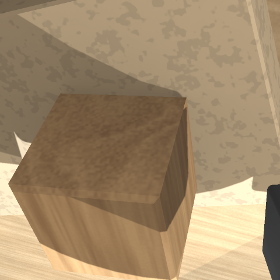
Estimate how far from the lens the cube at x=111, y=185 is. Measure in centimetres. Round it. ~10 centimetres.
Camera distance of pixel x=224, y=275 in centimetres? Round it. ~23 centimetres.
Could you estimate how far the box at x=103, y=51 is from the camera in centimetres? Round it. ~12 centimetres.
Need depth of pixel x=220, y=234 from the camera. Measure in centimetres. Round it. ~20 centimetres.
